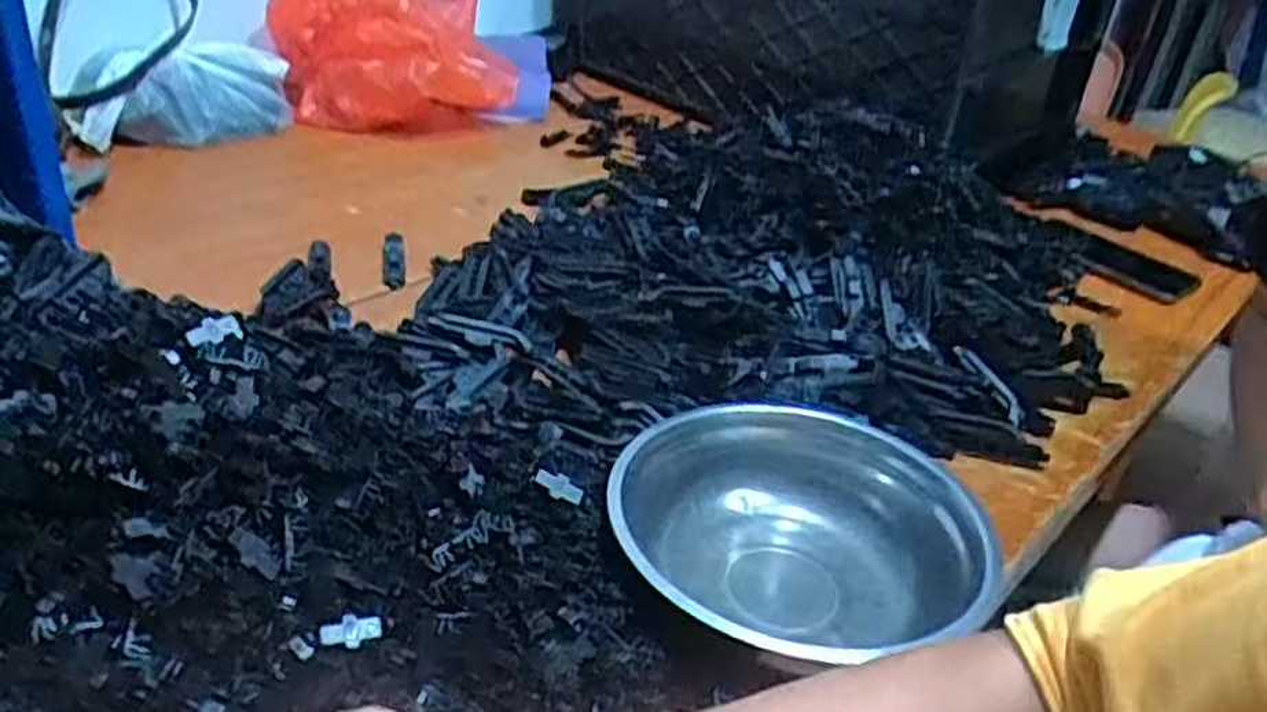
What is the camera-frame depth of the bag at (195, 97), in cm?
100.2
